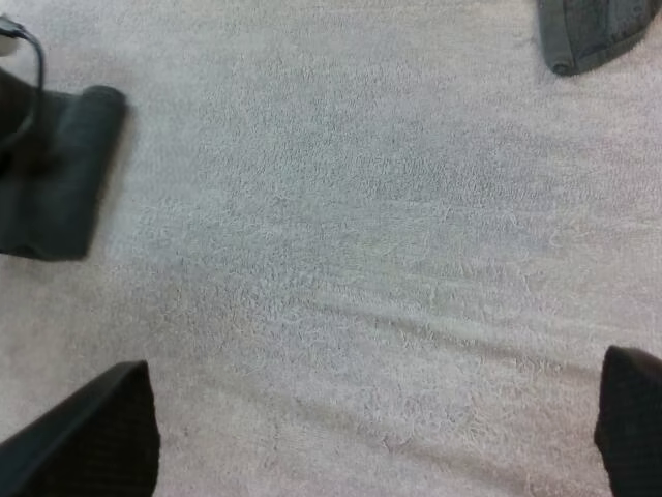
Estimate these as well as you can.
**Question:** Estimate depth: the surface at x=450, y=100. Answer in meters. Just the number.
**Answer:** 0.453

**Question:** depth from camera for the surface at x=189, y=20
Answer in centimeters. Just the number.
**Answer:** 57.8

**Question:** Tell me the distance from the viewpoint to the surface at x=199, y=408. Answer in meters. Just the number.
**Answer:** 0.443

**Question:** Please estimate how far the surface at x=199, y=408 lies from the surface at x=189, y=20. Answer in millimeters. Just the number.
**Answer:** 351

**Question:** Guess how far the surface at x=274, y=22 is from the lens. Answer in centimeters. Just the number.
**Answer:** 54.0

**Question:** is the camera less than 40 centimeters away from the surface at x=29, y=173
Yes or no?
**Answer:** no

